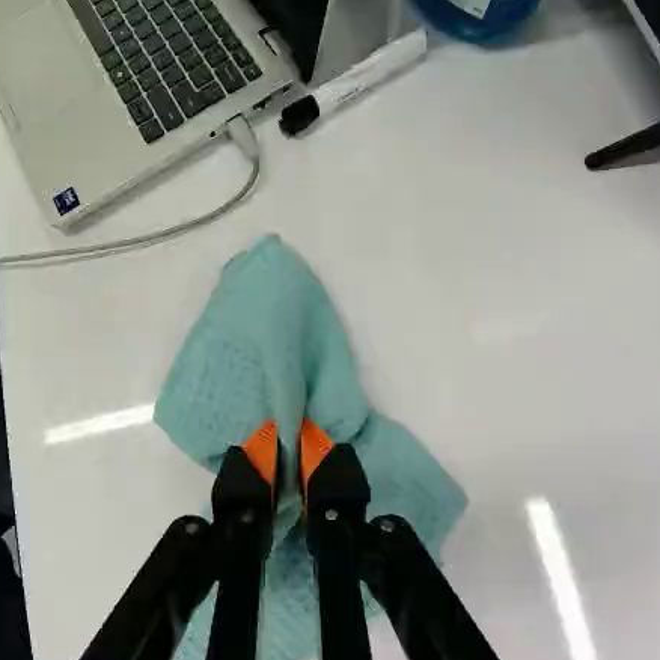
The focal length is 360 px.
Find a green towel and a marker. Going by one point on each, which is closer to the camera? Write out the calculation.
Green towel: pixel (265, 353), depth ≈ 20.8 cm
Marker: pixel (403, 51), depth ≈ 25.4 cm
Compare the depths: 20.8 < 25.4
Answer: green towel
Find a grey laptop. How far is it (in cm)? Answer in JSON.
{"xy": [112, 85], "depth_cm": 27.9}
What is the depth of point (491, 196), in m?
0.241
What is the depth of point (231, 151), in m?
0.269
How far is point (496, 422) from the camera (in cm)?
21.7
